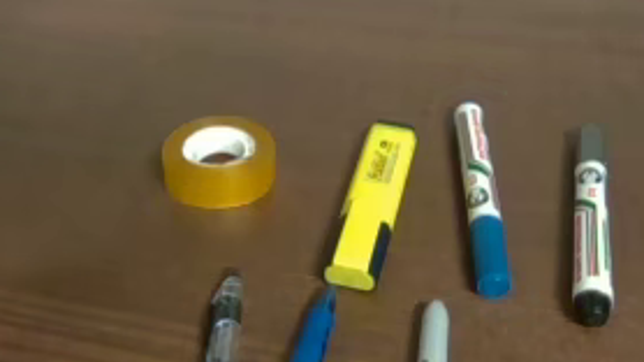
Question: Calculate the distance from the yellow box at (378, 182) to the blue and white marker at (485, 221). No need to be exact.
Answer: 5 cm

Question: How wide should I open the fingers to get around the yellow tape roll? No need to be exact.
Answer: 5 cm

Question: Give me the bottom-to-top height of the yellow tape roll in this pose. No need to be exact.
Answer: 2 cm

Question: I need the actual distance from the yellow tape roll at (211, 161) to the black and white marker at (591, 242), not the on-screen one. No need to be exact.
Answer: 18 cm

